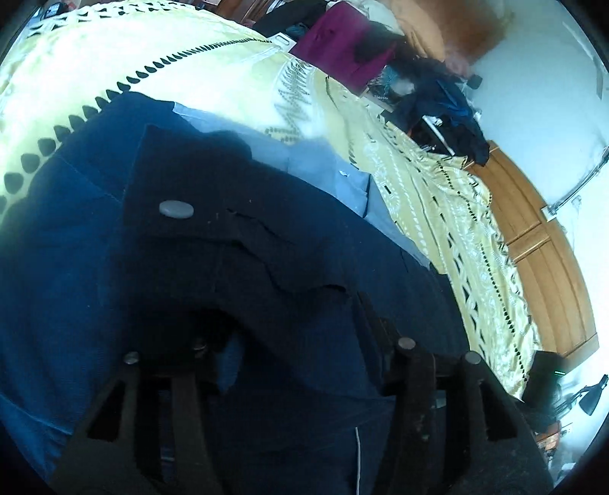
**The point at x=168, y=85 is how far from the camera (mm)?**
178 millimetres.

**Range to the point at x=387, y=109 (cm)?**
116.2 centimetres.

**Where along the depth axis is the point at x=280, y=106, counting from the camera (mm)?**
305 millimetres.

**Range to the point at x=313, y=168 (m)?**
0.235 metres.

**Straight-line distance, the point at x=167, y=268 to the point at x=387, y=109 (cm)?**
145.5 centimetres.

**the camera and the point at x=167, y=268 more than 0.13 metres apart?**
No.

